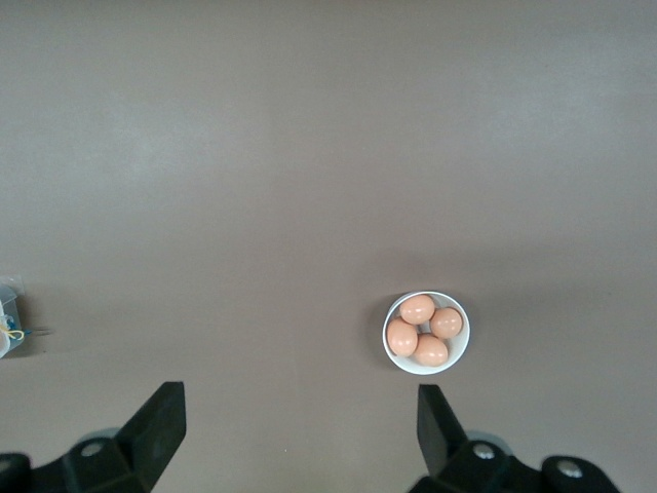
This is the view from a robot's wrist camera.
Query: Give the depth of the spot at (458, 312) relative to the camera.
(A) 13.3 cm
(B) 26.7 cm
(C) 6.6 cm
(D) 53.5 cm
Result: (D) 53.5 cm
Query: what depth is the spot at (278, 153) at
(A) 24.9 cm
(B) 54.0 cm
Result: (B) 54.0 cm
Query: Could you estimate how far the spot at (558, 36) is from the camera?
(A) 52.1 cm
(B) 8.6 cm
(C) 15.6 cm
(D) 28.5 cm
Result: (A) 52.1 cm
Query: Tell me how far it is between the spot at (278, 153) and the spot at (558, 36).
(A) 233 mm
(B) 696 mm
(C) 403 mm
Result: (C) 403 mm
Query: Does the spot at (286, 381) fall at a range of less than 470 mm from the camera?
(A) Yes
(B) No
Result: (B) No
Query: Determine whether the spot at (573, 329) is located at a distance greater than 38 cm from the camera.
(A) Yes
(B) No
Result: (A) Yes
